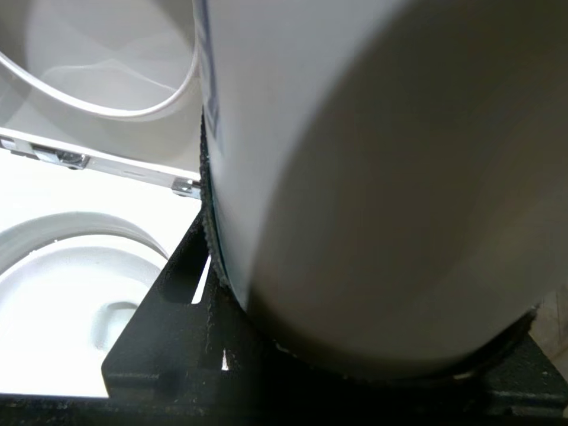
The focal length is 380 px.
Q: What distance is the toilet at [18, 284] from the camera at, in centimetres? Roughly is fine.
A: 49
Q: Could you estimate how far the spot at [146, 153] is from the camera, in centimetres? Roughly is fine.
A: 43
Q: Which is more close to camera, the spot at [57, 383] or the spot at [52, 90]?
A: spot at [52, 90]
